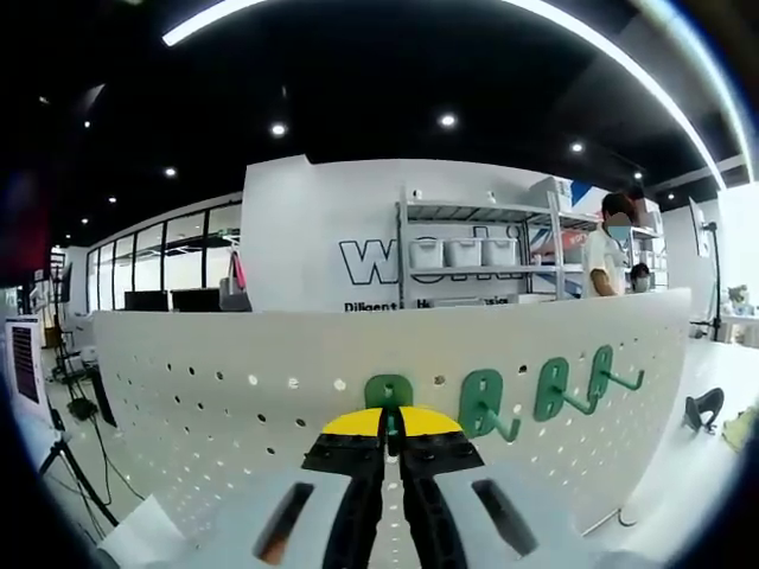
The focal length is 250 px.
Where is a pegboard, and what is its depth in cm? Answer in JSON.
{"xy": [214, 415], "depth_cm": 12.2}
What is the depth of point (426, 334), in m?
0.122
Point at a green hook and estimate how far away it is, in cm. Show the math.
Position in the image: (388, 392)
Endpoints: (364, 391), (413, 391)
Size in the image = 413 - 364 = 49 px
Actual size ≈ 2.5 cm
Distance from the camera = focal length · actual size / size in the image = 250 · 2.5 / 49 = 12.8 cm
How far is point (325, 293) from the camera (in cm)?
250.8
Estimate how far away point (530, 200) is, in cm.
248.5
